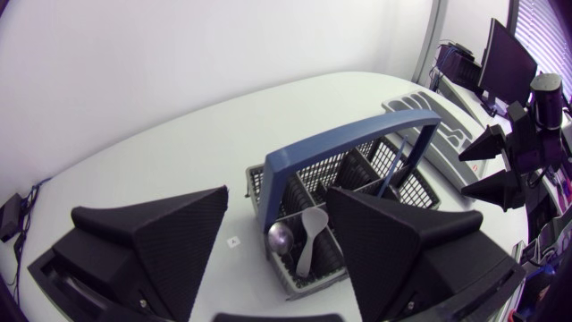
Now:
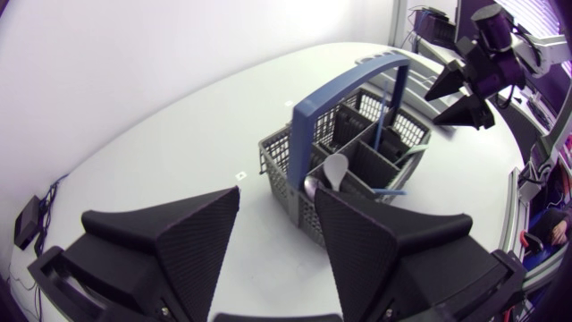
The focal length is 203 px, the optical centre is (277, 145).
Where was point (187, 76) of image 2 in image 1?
[187, 92]
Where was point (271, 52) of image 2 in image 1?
[286, 75]
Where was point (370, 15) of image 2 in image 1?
[396, 45]
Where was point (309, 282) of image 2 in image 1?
out of view
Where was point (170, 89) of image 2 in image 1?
[166, 105]
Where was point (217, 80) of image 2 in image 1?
[221, 101]
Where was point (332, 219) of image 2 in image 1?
on the gripper
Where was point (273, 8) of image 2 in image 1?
[297, 25]
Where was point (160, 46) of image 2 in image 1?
[159, 55]
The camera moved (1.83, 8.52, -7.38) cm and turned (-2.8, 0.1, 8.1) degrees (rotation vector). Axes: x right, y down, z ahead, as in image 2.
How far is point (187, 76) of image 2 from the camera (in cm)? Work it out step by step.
Same point in image 1: (187, 92)
Lens distortion: too large to triangulate
Depth by eye: about 56.1 cm
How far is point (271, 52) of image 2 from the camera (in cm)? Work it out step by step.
Same point in image 1: (286, 75)
Lens distortion: too large to triangulate
Depth by eye: about 71.3 cm
